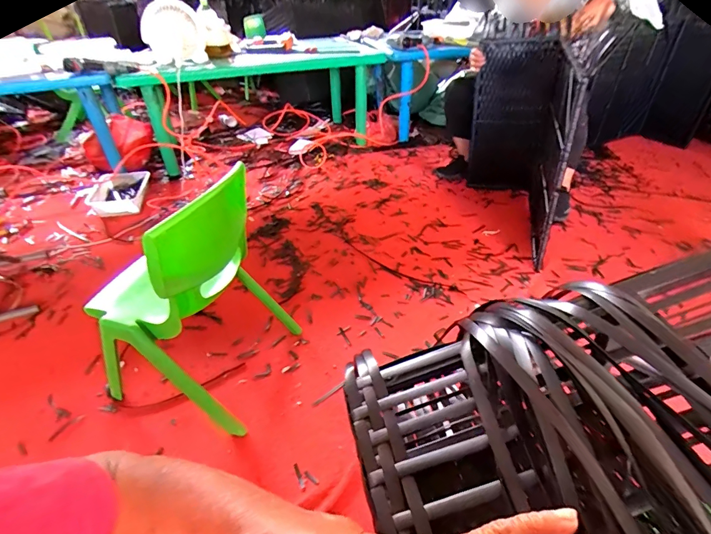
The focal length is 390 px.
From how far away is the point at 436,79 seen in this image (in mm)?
2548

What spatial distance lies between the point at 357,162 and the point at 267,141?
0.576m

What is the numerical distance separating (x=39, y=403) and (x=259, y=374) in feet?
2.026

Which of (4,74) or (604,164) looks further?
(604,164)

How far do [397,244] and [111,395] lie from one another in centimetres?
99.3

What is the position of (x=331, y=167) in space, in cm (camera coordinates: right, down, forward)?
(-11.8, -49.1, 192.8)

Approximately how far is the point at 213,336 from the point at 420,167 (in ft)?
4.557

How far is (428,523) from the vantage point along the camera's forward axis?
0.232m

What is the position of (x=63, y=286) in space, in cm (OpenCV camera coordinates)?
(-103.2, 7.0, 138.3)

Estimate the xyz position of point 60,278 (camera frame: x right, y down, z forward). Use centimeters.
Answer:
(-103.3, 4.1, 137.3)

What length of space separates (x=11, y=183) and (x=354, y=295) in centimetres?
190.4

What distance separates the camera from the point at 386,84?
93.08 inches

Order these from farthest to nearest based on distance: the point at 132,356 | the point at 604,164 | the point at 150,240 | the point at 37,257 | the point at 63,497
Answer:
the point at 604,164
the point at 37,257
the point at 132,356
the point at 150,240
the point at 63,497

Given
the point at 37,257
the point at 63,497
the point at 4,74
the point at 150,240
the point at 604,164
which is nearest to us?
the point at 63,497

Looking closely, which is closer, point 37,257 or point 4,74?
point 37,257

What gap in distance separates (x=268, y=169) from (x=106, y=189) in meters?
0.710

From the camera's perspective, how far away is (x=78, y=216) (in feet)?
5.352

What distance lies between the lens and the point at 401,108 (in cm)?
213.8

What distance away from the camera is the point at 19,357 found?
3.605 ft

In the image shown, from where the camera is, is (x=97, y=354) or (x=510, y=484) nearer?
(x=510, y=484)

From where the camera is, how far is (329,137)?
213.4 centimetres

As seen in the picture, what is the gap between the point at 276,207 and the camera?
1.647m

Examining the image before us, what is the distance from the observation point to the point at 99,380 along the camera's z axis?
1.045 meters
